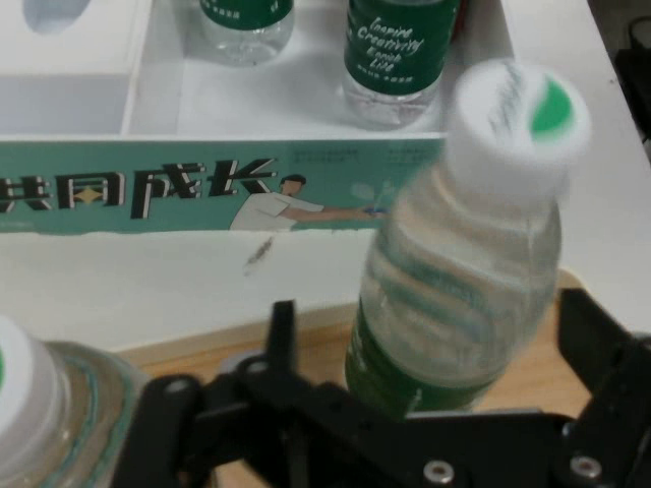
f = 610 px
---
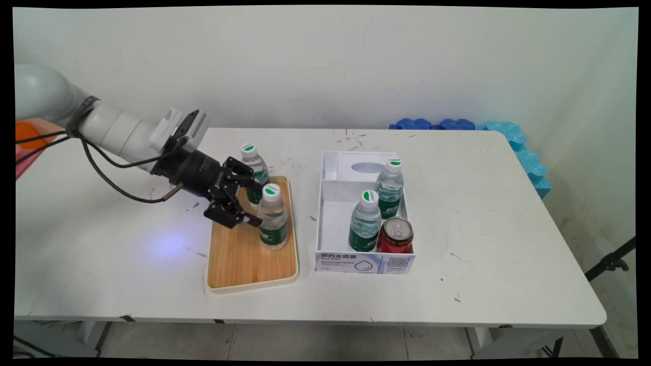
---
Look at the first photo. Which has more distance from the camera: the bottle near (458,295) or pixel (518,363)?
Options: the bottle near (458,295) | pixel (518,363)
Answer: pixel (518,363)
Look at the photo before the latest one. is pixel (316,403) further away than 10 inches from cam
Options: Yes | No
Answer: No
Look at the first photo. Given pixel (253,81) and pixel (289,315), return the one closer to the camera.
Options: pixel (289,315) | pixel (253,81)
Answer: pixel (289,315)
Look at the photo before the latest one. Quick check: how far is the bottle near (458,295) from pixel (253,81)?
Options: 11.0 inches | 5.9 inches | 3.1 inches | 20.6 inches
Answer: 11.0 inches
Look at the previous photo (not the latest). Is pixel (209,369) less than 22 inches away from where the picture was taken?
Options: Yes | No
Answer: Yes
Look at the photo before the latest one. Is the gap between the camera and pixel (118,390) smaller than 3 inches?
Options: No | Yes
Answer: No
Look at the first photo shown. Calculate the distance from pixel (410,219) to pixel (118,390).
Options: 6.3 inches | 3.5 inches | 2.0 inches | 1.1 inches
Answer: 3.5 inches
